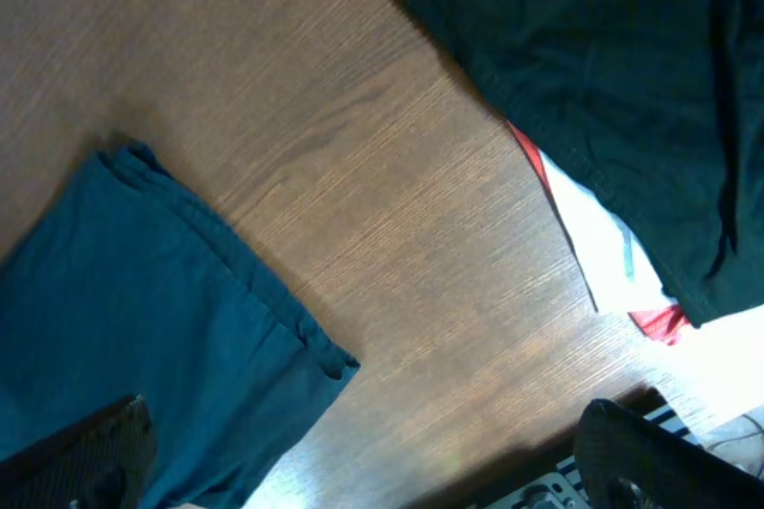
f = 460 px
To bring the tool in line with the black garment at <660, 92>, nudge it right.
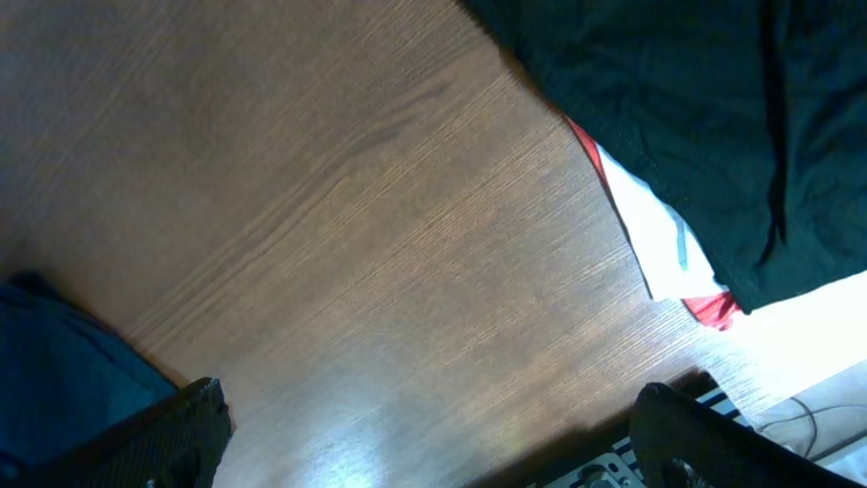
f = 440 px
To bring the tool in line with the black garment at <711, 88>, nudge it right.
